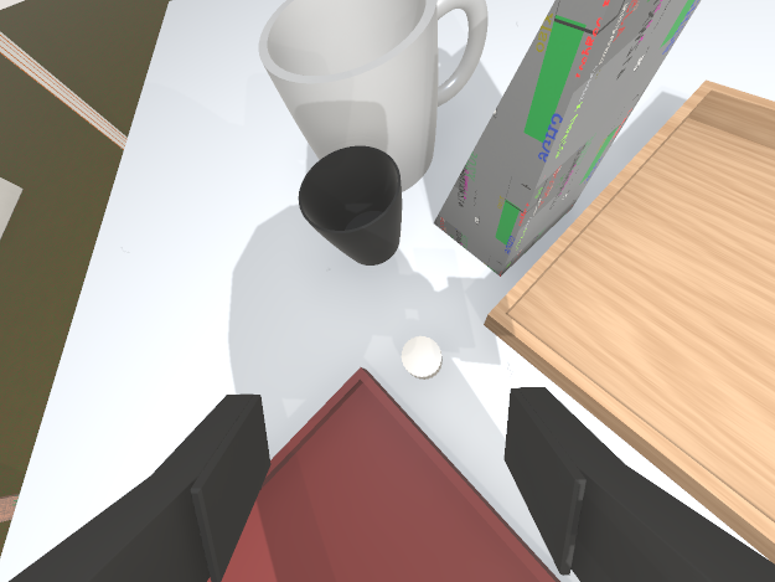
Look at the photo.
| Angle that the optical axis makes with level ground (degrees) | 67 degrees |
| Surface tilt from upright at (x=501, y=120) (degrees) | 0 degrees |
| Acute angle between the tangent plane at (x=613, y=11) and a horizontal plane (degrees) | 89 degrees |
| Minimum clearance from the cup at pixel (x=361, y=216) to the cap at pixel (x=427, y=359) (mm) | 46 mm |
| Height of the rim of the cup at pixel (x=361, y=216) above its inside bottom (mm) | 42 mm |
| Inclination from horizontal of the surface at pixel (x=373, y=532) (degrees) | 0 degrees |
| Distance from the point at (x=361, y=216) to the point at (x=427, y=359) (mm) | 92 mm |
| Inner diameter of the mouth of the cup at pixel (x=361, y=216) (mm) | 45 mm |
